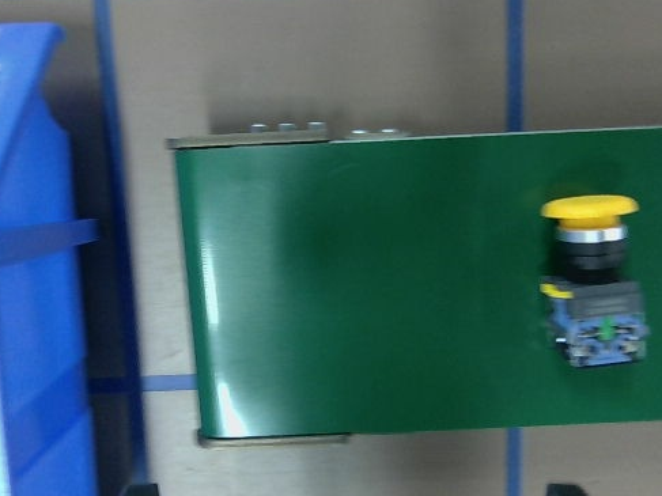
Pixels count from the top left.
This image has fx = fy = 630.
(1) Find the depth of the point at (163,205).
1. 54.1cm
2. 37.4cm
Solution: 2
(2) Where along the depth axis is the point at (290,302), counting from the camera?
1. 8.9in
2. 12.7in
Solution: 2
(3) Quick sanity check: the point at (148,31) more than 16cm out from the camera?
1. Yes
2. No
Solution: 1
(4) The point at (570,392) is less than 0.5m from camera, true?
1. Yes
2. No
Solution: 1
